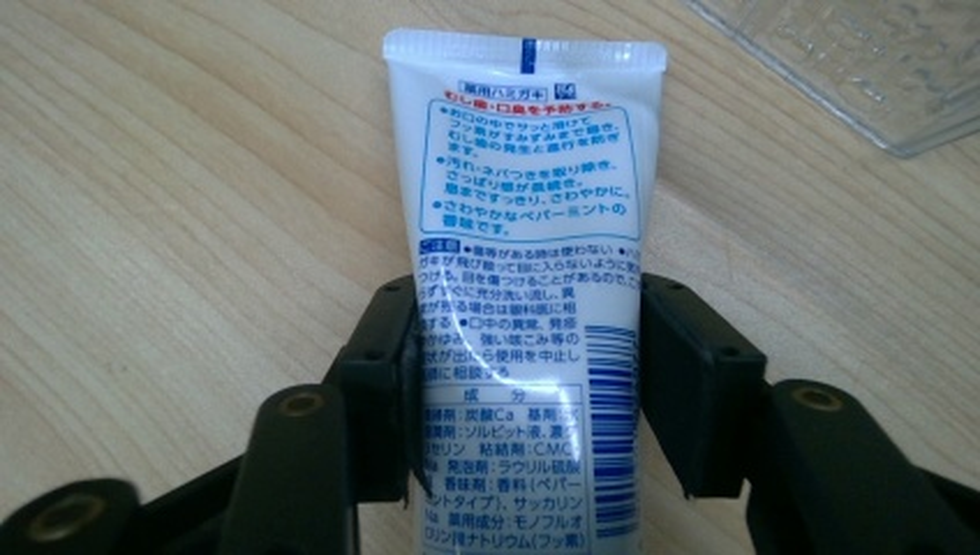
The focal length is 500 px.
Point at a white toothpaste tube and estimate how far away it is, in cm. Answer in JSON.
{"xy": [528, 112], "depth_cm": 8.8}
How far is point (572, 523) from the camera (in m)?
0.074
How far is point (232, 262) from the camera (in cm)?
11.3
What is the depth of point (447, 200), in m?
0.084
